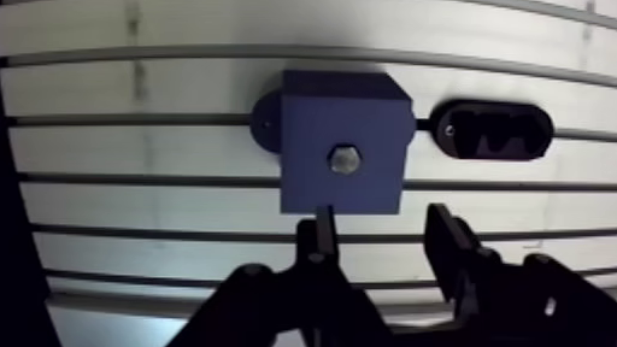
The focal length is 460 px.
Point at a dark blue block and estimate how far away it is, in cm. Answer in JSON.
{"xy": [344, 109], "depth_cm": 25.8}
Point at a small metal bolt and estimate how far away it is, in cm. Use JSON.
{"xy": [344, 158], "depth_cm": 26.9}
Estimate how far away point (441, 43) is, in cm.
31.1
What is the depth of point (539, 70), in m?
0.324
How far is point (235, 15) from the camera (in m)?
0.300
